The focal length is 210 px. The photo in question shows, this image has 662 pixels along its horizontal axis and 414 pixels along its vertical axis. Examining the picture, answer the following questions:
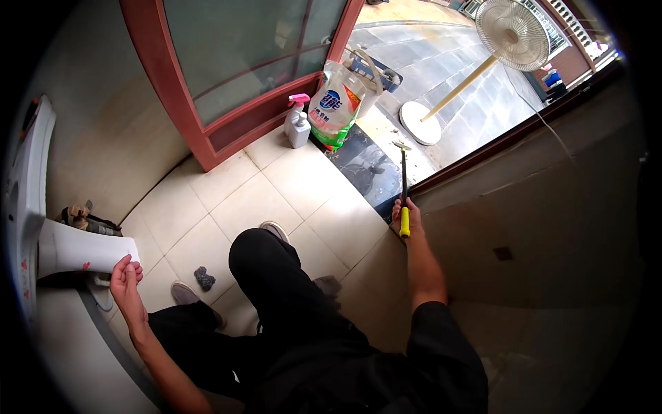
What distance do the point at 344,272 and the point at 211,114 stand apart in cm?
81.3

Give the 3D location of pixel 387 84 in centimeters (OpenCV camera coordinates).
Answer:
(27.9, -59.5, 87.9)

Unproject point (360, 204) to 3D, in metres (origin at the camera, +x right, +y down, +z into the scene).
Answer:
(0.143, -0.014, 0.992)

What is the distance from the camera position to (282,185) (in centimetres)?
91.7

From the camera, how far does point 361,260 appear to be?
91.6 centimetres

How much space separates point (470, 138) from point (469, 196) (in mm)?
1318

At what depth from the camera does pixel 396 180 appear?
1061 millimetres

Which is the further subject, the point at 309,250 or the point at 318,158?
the point at 318,158

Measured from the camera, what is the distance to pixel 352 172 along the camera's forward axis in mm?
1028

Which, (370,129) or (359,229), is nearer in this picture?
(359,229)

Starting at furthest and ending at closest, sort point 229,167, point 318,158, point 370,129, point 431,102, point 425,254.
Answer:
point 431,102 → point 370,129 → point 318,158 → point 229,167 → point 425,254

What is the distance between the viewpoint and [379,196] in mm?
1041

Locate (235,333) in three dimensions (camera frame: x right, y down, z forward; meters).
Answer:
(-0.387, 0.516, 0.692)

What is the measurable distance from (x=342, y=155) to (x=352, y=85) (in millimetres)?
382

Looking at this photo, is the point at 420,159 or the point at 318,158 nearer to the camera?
the point at 318,158

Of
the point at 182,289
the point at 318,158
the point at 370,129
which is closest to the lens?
the point at 182,289

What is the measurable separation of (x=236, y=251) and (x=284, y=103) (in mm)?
650

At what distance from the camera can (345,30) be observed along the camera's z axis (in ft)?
1.918

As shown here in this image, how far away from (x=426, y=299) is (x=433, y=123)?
1.295 metres

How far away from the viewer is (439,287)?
0.419 meters

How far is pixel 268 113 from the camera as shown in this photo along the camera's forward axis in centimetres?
78.7

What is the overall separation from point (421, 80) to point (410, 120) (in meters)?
0.639

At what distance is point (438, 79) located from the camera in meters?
1.562
